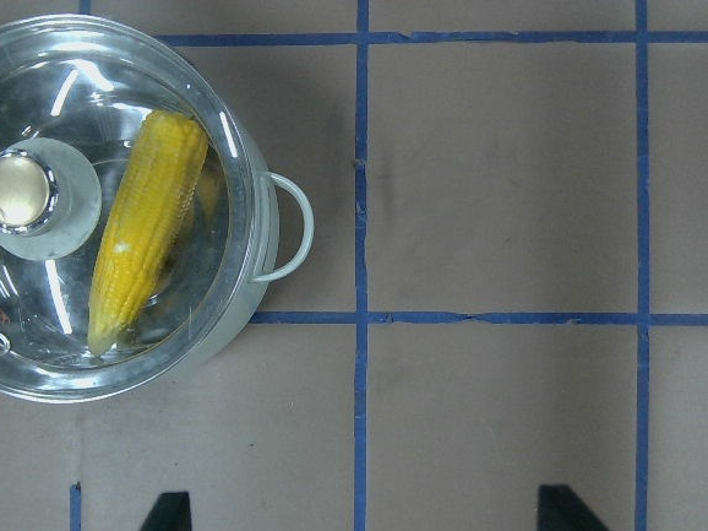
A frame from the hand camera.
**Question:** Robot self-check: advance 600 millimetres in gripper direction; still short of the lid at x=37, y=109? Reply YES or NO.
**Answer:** NO

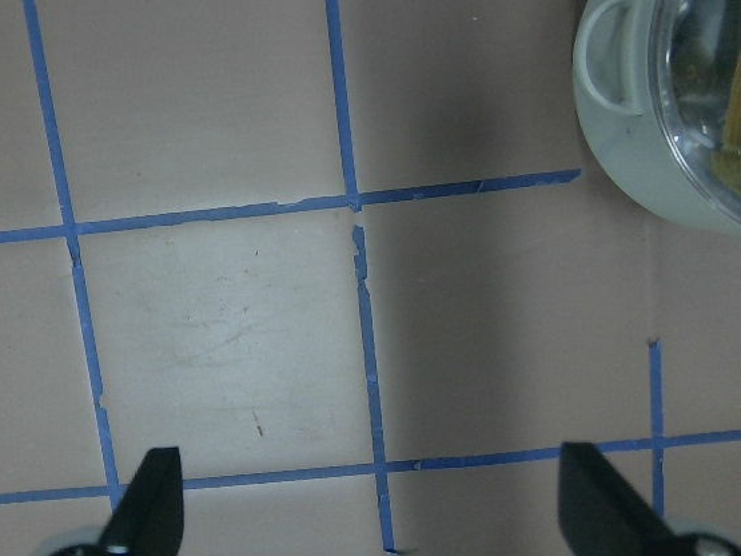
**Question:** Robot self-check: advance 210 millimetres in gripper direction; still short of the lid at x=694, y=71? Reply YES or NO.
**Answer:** YES

